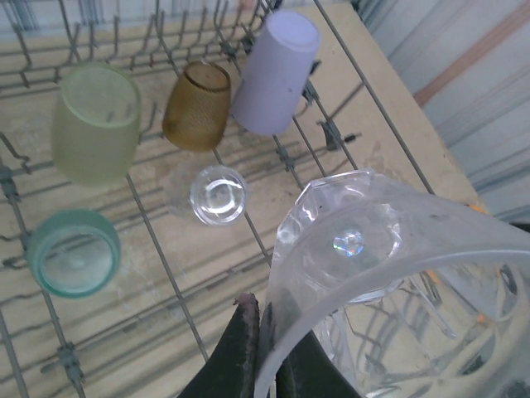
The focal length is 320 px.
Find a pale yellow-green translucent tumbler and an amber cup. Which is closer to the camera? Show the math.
Pale yellow-green translucent tumbler: at (96, 118), depth ≈ 25.4 cm
Amber cup: at (197, 109), depth ≈ 33.1 cm
Compare the depths: 25.4 < 33.1
Answer: pale yellow-green translucent tumbler
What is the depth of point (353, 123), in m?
0.556
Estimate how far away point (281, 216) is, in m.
0.446
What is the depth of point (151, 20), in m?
0.493
